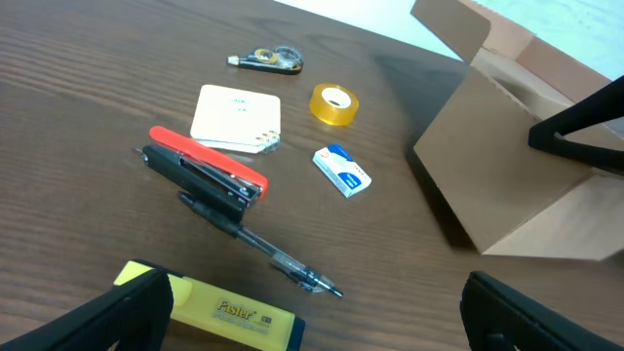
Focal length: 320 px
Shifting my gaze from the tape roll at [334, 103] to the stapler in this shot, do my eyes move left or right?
left
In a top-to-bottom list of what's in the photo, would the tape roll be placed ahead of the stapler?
yes
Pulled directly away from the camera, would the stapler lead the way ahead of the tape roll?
no
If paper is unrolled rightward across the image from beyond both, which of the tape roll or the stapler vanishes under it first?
the stapler
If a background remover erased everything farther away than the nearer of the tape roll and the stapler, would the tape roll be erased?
yes
